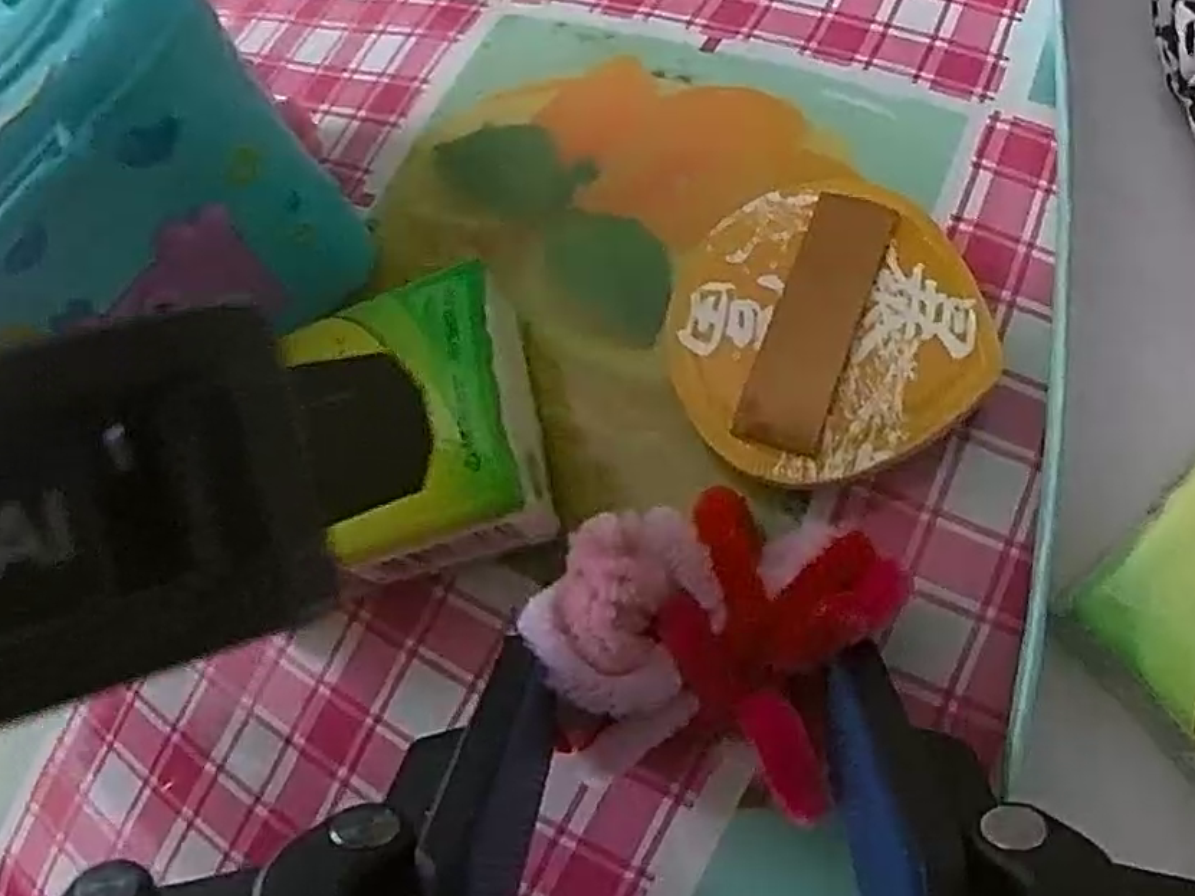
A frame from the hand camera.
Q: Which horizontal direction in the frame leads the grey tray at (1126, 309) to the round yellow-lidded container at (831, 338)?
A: Left
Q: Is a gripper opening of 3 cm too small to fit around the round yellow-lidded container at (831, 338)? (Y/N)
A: Y
